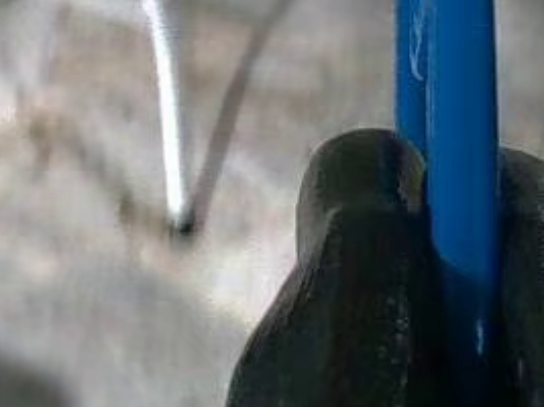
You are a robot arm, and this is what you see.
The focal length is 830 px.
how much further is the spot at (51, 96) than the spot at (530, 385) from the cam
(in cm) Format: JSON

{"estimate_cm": 102}

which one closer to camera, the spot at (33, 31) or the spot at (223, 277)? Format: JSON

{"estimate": "spot at (223, 277)"}

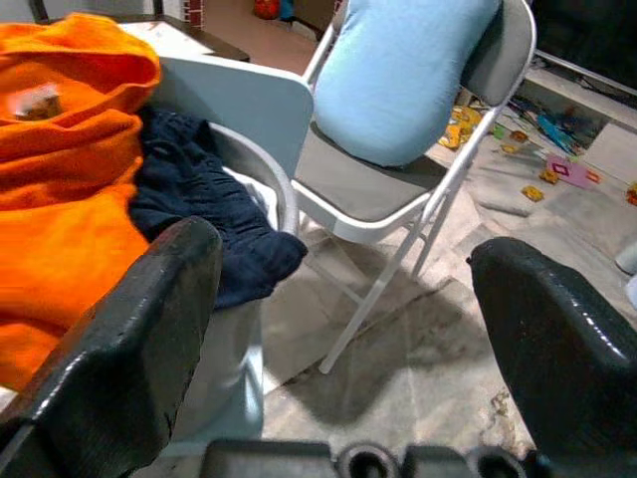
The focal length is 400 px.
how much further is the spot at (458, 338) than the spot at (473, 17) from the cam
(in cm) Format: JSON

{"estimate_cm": 36}

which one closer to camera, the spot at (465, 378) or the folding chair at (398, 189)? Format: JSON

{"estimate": "folding chair at (398, 189)"}

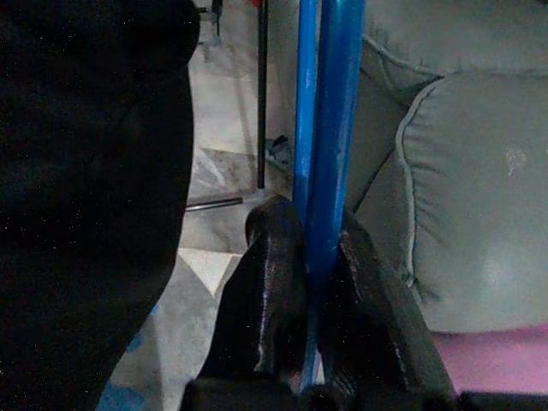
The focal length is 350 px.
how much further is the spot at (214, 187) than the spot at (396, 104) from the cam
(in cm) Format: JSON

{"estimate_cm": 48}

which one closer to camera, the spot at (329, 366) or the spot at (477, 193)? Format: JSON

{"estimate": "spot at (329, 366)"}

